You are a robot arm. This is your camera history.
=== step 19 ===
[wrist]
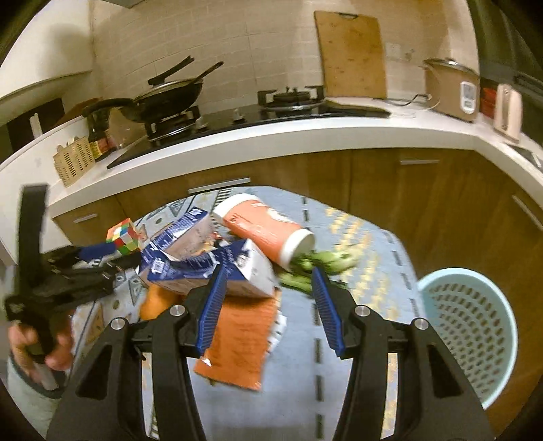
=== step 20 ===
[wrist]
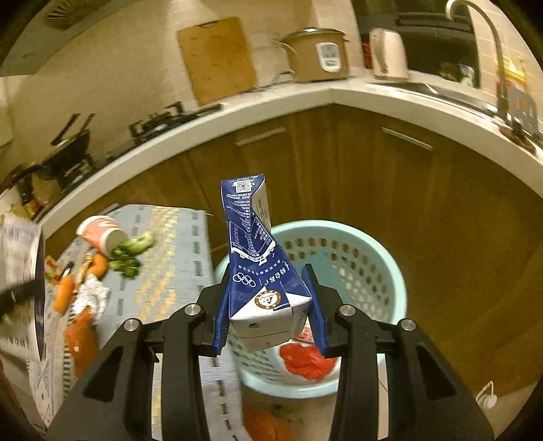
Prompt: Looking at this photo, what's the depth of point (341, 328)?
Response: Approximately 69 millimeters.

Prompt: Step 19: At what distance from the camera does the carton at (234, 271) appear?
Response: Approximately 162 millimeters.

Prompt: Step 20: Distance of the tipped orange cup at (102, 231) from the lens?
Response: Approximately 262 millimeters.

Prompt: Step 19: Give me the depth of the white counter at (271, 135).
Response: Approximately 375 millimeters.

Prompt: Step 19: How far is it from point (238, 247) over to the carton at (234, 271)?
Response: Approximately 21 millimeters.

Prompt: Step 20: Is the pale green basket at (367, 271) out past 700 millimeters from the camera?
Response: No.

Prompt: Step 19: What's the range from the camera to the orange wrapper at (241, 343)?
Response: Approximately 162 millimeters.

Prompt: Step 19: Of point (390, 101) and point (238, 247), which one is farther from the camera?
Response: Point (390, 101).

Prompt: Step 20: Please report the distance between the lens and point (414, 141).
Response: Approximately 348 millimeters.

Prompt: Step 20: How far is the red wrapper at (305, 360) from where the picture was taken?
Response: Approximately 339 millimeters.

